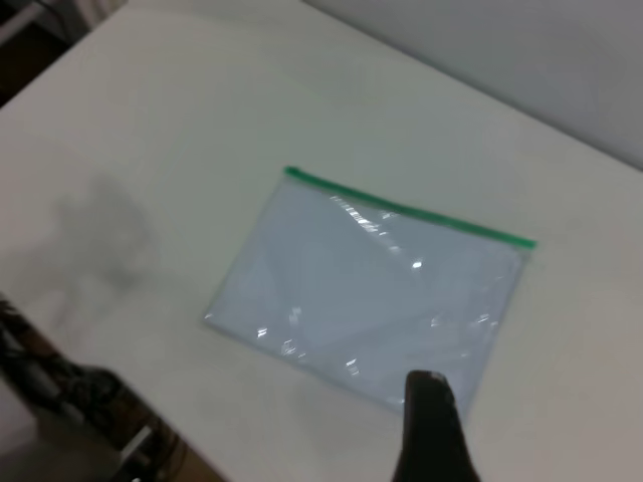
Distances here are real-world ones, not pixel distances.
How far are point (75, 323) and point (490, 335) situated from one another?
1.597ft

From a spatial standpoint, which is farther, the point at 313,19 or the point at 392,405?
the point at 313,19

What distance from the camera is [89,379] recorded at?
4.903 ft

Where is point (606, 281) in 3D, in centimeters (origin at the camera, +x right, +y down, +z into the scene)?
(31.0, 3.8, 66.0)

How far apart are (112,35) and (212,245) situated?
1.409 ft

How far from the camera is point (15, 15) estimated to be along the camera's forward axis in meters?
1.418

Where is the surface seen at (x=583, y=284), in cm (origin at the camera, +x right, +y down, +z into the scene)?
(28.7, 4.2, 66.2)

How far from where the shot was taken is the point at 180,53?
922 mm

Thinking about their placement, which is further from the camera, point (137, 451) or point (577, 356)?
point (137, 451)

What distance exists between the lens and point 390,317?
0.683 metres

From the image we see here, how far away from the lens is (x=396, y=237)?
72.6 centimetres

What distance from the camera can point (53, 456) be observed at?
1.175 meters

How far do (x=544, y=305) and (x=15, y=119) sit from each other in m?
0.779

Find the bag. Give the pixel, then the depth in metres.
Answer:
[372,286], 0.703 metres

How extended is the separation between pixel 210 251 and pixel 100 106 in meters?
0.311

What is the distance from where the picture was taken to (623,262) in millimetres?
666

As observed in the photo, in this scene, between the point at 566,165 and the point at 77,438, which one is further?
the point at 77,438

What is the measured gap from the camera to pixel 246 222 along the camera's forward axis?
0.772 metres
